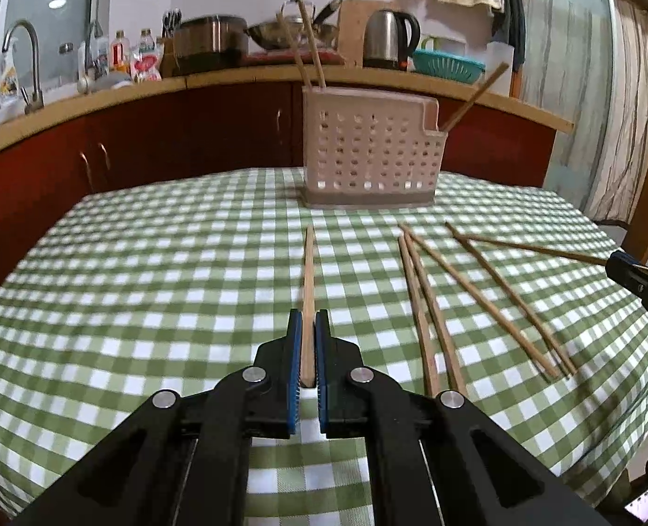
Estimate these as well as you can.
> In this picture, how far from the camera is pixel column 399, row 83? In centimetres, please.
58.7 cm
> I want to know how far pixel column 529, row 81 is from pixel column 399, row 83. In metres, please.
1.152 m
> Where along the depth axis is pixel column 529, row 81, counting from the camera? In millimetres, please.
1012 mm
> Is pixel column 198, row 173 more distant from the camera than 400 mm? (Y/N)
Y
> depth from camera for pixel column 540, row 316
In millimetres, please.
217 mm
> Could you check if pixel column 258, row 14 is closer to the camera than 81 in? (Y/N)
Y
